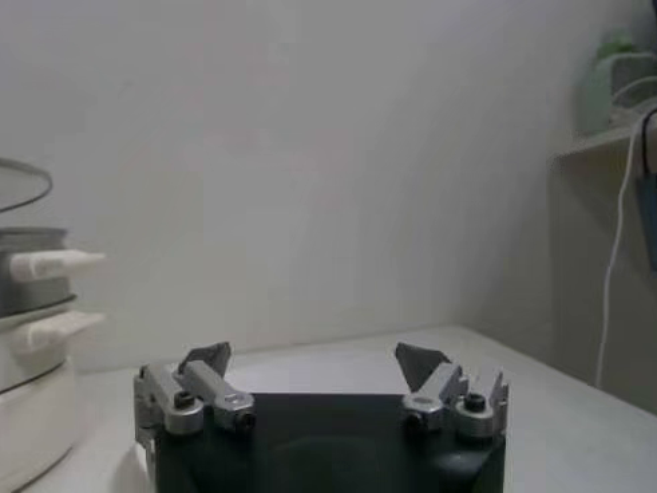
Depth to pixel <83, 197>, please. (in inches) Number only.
27.0
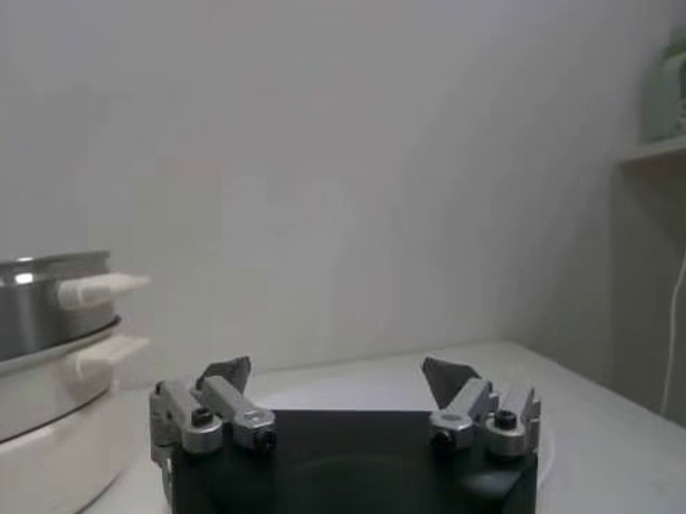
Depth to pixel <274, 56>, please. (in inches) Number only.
27.9
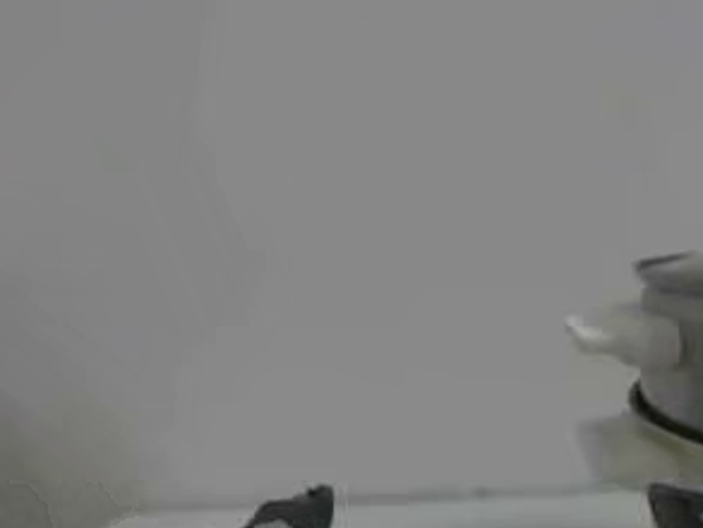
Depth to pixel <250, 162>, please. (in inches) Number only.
27.4
